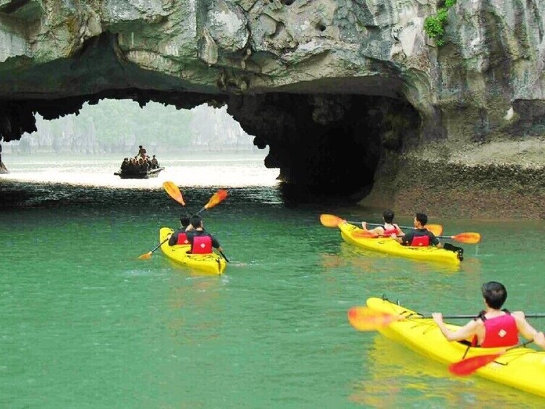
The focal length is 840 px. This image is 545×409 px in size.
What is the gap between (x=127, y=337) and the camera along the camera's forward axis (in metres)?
8.02

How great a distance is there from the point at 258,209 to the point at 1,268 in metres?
9.19

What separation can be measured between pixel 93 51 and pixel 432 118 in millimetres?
7104

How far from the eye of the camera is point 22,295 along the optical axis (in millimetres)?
9948

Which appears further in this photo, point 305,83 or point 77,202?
point 77,202

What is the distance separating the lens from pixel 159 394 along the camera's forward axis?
20.8ft

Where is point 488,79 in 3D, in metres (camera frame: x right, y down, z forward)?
(4.22, -2.44, 16.63)

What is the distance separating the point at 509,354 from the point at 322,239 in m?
8.22

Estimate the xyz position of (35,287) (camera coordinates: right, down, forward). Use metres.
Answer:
(-2.95, 1.03, 10.44)

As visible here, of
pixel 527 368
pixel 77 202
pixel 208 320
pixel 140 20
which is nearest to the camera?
pixel 527 368

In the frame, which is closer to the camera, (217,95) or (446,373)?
(446,373)

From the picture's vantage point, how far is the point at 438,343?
23.8 feet

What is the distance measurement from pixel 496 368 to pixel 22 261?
25.9 ft

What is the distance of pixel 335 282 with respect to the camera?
10805mm

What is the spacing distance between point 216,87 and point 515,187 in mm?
6539

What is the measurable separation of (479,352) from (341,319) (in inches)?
82.6

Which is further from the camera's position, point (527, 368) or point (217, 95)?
point (217, 95)

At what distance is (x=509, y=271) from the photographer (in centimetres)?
1158

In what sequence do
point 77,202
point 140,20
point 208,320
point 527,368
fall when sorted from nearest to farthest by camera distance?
point 527,368 < point 208,320 < point 140,20 < point 77,202

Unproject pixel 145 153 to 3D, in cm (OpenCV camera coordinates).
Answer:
(-590, -238, 3902)

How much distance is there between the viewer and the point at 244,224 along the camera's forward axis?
1715cm

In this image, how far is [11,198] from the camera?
24.1 metres

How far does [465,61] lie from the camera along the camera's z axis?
16.5 m
